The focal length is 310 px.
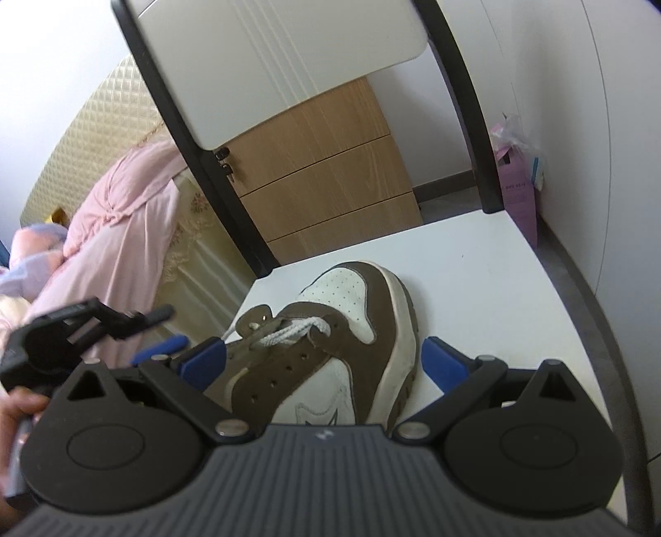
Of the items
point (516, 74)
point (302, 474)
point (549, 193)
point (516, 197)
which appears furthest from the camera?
point (516, 197)

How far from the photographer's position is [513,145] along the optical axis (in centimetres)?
56.3

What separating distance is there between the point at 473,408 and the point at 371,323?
139mm

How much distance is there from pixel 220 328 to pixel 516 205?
0.80m

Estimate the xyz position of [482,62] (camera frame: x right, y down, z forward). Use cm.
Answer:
(44.4, -56.7, 63.2)

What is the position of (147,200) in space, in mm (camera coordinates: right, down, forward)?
(-424, -162, 648)

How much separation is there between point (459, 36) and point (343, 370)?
101.1cm

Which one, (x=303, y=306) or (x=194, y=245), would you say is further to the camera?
(x=194, y=245)

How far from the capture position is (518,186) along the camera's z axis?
61.5cm

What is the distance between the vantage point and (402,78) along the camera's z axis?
886 millimetres

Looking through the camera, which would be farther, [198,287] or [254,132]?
[198,287]

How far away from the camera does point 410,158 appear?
1.06 metres

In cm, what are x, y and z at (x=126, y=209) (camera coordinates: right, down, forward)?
(-47.0, -13.8, 62.2)

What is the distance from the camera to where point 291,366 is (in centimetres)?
15.7

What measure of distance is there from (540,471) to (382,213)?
70.8 cm

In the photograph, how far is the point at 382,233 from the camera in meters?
0.75

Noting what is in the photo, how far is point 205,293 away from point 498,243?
0.64 meters

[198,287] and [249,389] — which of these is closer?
[249,389]

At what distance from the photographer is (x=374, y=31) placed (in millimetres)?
235

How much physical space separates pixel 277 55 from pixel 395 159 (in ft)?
1.35

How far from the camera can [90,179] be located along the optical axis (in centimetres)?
105.8

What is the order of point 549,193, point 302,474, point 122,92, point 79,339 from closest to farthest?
point 302,474, point 79,339, point 549,193, point 122,92

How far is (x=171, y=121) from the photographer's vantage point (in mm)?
324
